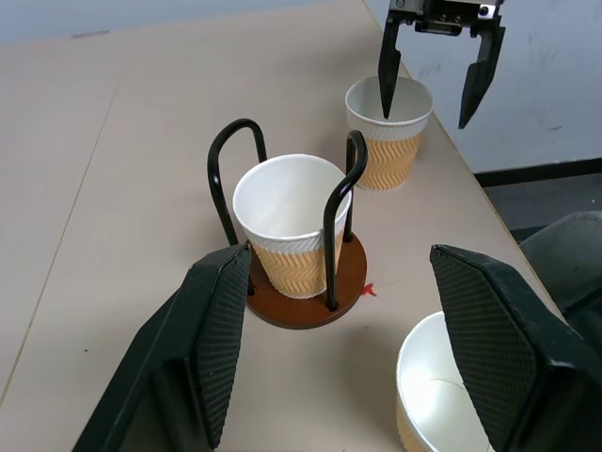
Q: What's the depth of the surface at (450, 282) in this frame? (Unit: centimetres)
A: 9.5
Q: If I'm looking through this camera, how far away is the surface at (70, 361)? (Unit: centimetres)
A: 27.0
Q: So how far away from us is the surface at (92, 259) in this picture? (Unit: centimetres)
A: 32.4
Q: For this image, determine the depth of the surface at (54, 370). (Unit: centimetres)
A: 26.7
